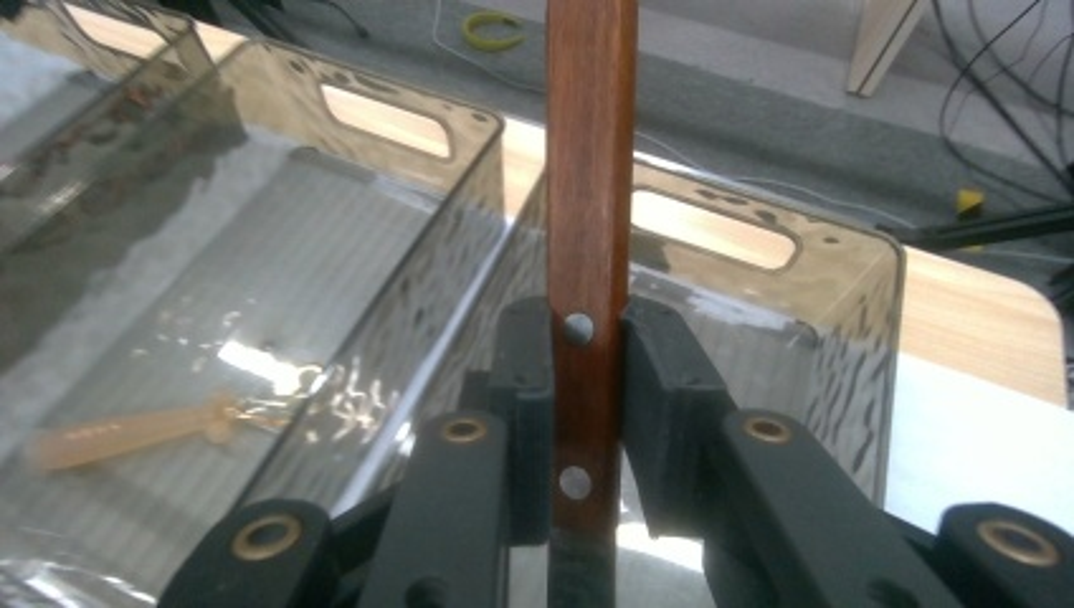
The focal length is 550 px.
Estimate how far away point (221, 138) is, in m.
0.315
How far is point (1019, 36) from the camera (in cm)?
168.2
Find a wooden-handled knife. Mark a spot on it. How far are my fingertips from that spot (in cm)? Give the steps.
Where the fingertips would meet: at (579, 336), depth ≈ 11.2 cm
Wooden-handled knife: at (588, 229), depth ≈ 8.6 cm
Forward = object depth − fingertip depth = 8.6 − 11.2 = -2.6 cm
Right of the fingertips ≈ -0.1 cm
Down from the fingertips ≈ -1.8 cm
Straight-line distance = √(forward² + right² + down²) = √((-2.6)² + (-0.1)² + (-1.8)²) = 3.2 cm
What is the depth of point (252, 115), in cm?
32.5
